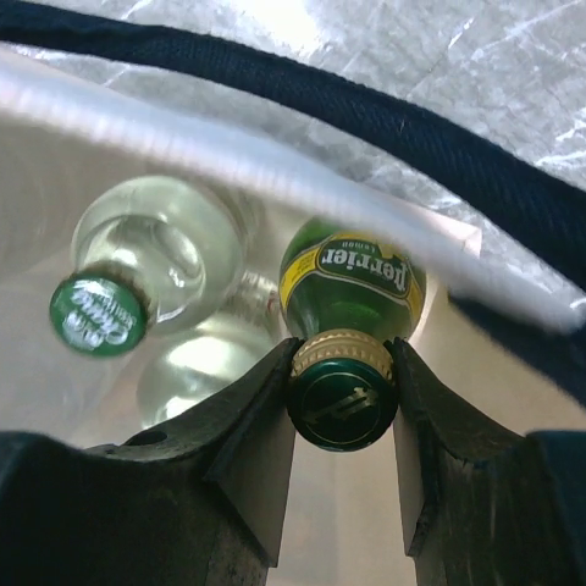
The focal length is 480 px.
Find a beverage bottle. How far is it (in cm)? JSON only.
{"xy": [159, 247], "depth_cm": 16.8}
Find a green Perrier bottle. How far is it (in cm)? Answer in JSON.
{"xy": [350, 292], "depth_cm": 15.3}
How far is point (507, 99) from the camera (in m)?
0.289
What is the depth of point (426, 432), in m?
0.078
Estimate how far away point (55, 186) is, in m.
0.182
